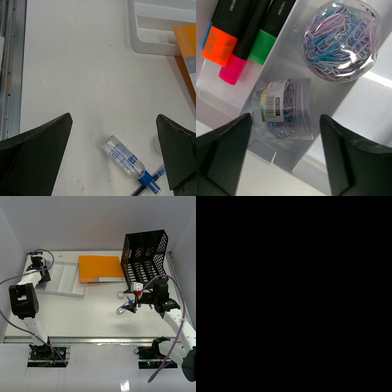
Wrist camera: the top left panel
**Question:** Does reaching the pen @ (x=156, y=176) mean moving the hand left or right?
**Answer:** Right.

